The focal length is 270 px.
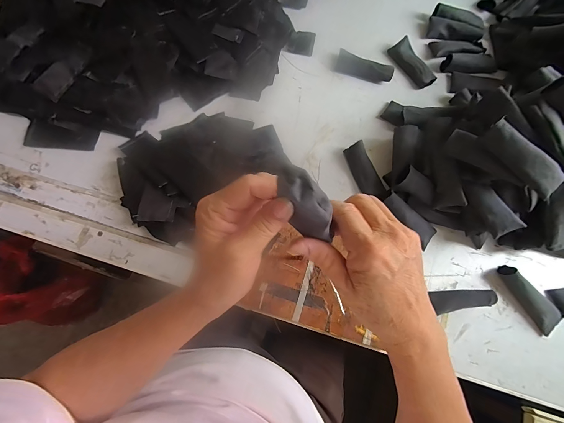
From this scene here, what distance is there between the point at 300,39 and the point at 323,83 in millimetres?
109

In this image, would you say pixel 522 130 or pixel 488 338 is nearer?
pixel 522 130

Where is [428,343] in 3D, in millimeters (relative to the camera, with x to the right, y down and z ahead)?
(106, 95, 197)

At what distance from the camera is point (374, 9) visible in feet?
1.894

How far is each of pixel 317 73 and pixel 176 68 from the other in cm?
25.9

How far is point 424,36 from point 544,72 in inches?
9.57

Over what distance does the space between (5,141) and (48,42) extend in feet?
0.628

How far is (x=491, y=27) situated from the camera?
1.858 feet

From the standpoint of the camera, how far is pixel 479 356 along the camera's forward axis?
0.394 meters

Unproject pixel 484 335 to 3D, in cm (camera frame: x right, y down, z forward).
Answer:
(29.9, 18.3, 40.3)

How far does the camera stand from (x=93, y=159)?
456mm

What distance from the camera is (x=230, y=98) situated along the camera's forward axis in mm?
499

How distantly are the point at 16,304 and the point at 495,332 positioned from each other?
1.214 m

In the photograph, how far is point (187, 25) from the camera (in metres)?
0.482

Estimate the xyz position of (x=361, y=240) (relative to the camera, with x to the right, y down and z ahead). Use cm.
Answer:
(5.4, 2.0, 18.7)

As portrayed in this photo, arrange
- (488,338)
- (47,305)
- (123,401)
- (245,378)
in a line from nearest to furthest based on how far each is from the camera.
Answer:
(123,401), (245,378), (488,338), (47,305)

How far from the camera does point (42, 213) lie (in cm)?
43.2

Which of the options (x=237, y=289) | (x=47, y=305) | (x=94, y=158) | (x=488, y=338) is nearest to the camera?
(x=237, y=289)

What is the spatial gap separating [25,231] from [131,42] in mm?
355

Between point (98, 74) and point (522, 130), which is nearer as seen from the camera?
point (522, 130)

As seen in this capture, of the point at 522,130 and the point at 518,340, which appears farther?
the point at 518,340

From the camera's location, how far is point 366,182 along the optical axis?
17.52 inches

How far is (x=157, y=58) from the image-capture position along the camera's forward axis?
479mm
